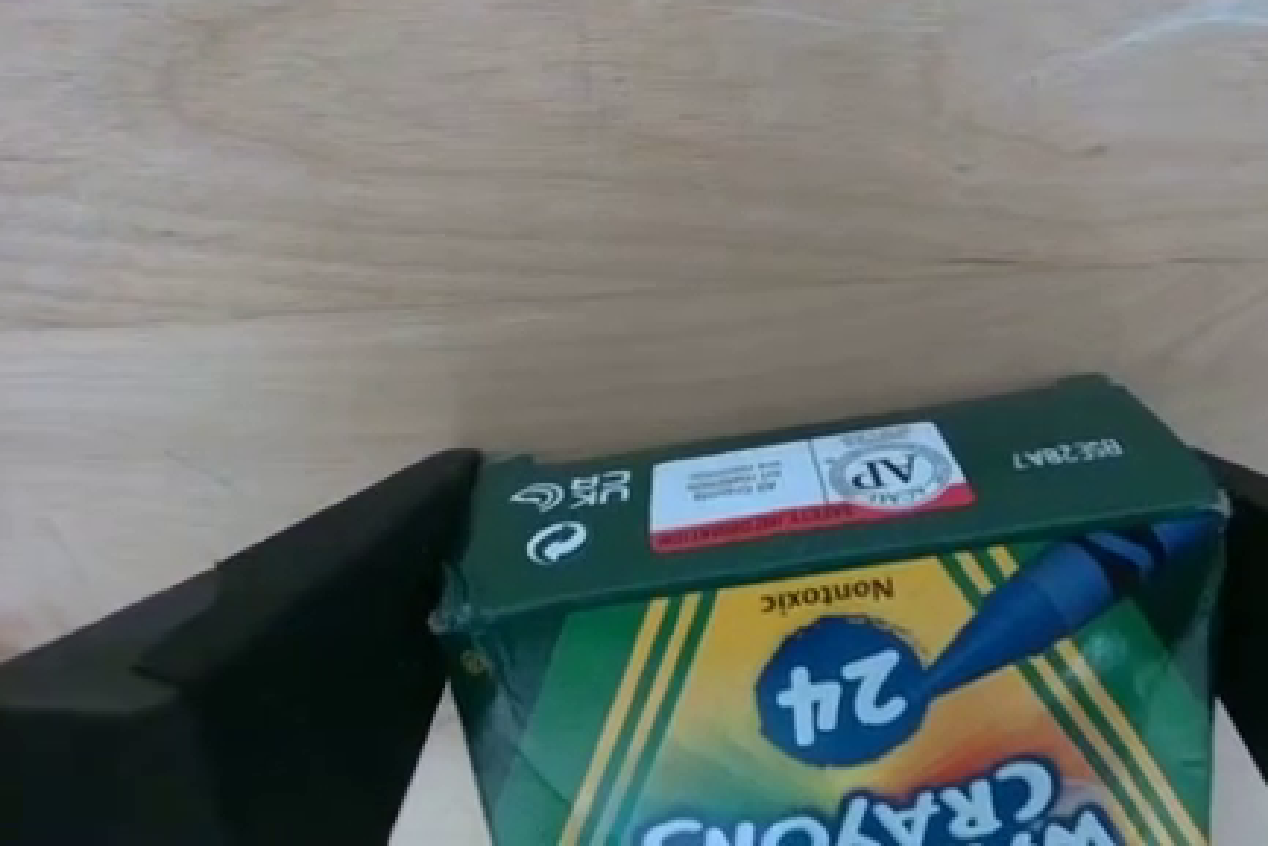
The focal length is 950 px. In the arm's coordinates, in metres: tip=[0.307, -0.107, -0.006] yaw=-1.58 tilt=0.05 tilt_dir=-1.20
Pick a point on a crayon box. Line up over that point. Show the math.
Crayon box: at (830, 642)
Spot straight below the gripper: (821, 494)
Error right in the picture ~ -0.003 m
Error up in the picture ~ 0.000 m
Picture right, in the arm's axes = (cos(yaw), sin(yaw)) = (cos(-1.58), sin(-1.58)) = (-0.009, -1.000)
Picture up, in the arm's axes = (-sin(yaw), cos(yaw)) = (1.000, -0.009)
Move = error right * picture right + error up * picture up = -0.003 * (-0.009, -1.000) + 0.000 * (1.000, -0.009) = (0.000, 0.003) m
Goal = tip + move = (0.307, -0.107) + (0.000, 0.003) = (0.307, -0.104) m
Length of the move = sqrt(0.000**2 + 0.003**2) = 0.003 m
Already lined up (within 0.02 m)? 0.003 < 0.02, so yes
